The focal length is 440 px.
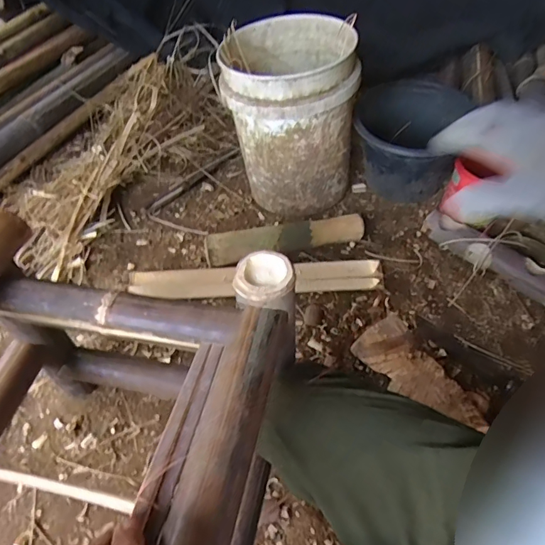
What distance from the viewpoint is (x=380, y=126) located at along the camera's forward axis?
1.142 meters

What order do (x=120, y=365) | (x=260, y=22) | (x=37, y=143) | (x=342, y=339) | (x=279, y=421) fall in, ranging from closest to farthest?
(x=279, y=421)
(x=120, y=365)
(x=342, y=339)
(x=260, y=22)
(x=37, y=143)

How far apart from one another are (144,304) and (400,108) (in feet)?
2.906

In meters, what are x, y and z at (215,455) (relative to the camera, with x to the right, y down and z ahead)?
(-0.051, 0.161, 0.392)

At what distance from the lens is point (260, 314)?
484 mm

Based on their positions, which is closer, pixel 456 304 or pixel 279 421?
pixel 279 421

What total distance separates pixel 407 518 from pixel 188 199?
0.925 m

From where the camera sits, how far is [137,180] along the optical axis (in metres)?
1.219

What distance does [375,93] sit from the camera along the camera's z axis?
3.598 feet

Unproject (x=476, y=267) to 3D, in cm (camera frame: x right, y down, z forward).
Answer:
(45.0, -1.0, 98.3)

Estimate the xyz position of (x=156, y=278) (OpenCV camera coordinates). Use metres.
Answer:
(-0.254, 0.013, 0.971)

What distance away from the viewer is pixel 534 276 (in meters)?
0.908

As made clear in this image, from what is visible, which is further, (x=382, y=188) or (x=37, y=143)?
(x=37, y=143)

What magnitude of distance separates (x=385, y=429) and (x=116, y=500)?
280mm

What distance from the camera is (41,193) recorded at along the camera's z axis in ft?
3.459

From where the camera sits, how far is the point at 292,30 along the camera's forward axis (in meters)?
1.031

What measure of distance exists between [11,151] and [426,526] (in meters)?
1.267

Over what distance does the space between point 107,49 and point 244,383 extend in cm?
133.1

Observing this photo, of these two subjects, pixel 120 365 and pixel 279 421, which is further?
pixel 120 365

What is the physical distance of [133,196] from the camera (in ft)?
3.889

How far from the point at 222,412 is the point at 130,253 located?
741 millimetres

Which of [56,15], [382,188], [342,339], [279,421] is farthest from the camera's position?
[56,15]

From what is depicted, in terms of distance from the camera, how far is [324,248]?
102.1 centimetres
